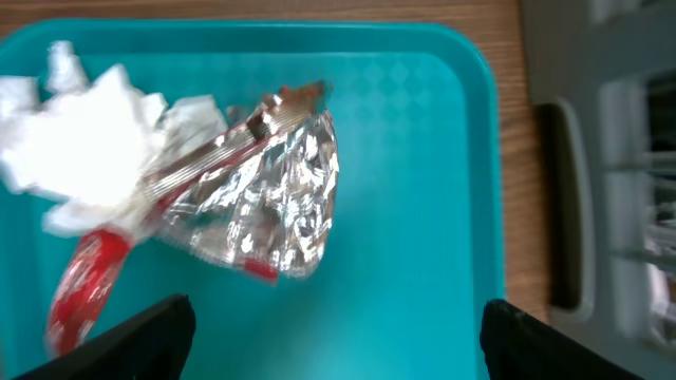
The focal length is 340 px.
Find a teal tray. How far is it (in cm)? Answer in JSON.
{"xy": [376, 320], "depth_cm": 24.2}
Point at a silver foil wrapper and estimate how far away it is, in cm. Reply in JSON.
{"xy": [249, 215], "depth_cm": 16.9}
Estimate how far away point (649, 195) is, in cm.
19.1
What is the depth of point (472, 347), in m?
0.256
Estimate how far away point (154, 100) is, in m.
0.180
